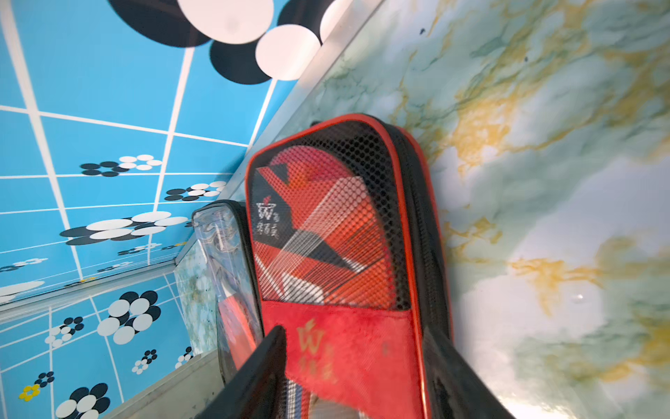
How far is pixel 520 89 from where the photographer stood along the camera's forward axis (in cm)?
10.2

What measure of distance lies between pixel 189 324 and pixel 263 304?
684 mm

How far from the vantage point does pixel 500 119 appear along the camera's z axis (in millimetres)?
108

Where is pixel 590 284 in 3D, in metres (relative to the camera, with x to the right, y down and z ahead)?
(0.098, 0.030, 0.093)

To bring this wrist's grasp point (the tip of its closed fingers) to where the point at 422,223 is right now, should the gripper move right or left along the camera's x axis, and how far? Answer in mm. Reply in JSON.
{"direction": "right", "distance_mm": 36}

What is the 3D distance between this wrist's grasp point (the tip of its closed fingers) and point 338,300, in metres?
0.039

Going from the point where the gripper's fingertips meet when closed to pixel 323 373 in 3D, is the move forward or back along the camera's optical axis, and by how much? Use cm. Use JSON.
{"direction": "forward", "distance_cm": 5.1}

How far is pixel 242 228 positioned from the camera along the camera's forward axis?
24.0cm

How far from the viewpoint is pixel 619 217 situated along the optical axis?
0.086 m

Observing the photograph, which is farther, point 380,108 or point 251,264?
point 251,264

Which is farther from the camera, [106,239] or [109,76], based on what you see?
[106,239]

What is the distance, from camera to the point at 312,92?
194 mm

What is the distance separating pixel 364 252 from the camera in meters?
0.119

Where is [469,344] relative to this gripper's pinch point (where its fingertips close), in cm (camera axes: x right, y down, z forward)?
(6.7, 2.0, 3.2)

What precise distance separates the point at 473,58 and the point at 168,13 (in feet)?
0.571

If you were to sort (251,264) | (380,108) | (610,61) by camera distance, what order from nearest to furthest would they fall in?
(610,61) < (380,108) < (251,264)

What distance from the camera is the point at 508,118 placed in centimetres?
10.6

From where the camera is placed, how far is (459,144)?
120 mm

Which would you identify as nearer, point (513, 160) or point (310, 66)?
point (513, 160)

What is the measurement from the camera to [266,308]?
0.189m

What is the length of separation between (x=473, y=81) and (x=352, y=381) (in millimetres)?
159

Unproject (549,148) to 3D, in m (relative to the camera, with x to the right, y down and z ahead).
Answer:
(0.085, -0.022, 0.098)

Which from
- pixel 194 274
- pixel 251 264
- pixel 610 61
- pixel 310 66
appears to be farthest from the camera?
pixel 194 274

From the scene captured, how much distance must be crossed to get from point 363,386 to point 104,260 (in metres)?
0.720

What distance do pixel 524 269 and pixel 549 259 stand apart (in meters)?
0.010

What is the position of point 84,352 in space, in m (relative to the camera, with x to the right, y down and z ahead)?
(-0.719, 0.375, 0.644)

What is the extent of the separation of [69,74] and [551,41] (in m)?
0.271
